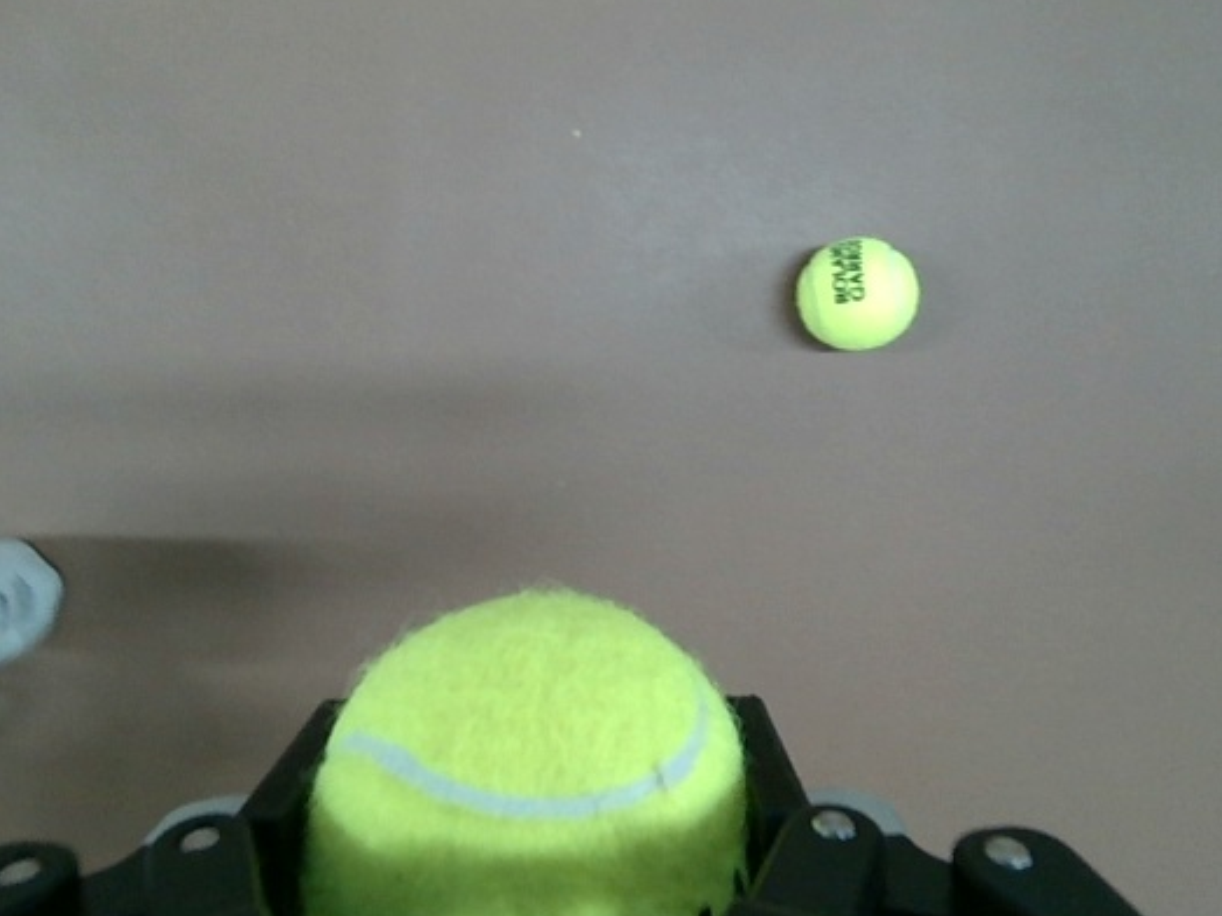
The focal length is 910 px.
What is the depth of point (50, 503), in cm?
57.3
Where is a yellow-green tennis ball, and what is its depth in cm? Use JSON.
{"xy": [531, 790], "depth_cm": 10.6}
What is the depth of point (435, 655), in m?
0.126
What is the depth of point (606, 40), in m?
0.548
